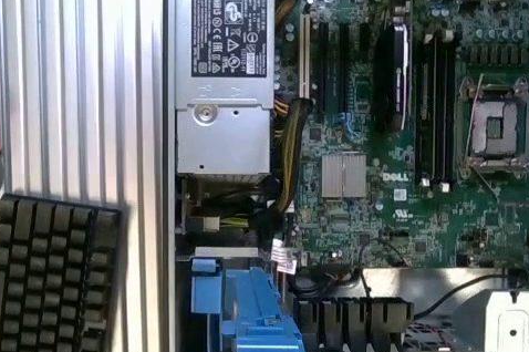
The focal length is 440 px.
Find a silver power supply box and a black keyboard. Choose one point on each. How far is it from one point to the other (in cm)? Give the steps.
Silver power supply box: at (225, 54), depth: about 29.2 cm
Black keyboard: at (55, 248), depth: about 43.5 cm
Difference in the image plane: about 21.8 cm
Depth difference = 43.5 - 29.2 = 14.3 cm
Straight-line distance = sqrt(difference in the image plane^2 + depth difference^2) = sqrt(21.8^2 + 14.3^2) = 26.1 cm
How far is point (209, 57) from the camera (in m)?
0.292
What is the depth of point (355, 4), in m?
0.437
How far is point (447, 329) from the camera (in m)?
0.447
